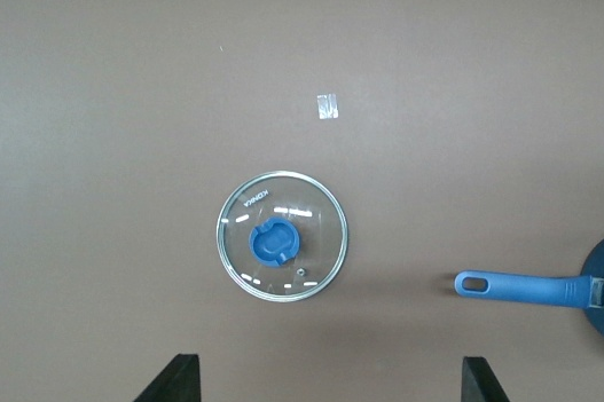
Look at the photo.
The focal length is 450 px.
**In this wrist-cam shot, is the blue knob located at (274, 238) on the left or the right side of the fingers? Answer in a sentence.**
For alignment with the blue knob located at (274, 238), the direction of travel is left.

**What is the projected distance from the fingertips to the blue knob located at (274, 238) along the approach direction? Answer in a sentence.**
Along where the gripper points, the separation between its tips and the blue knob located at (274, 238) is 0.392 metres.

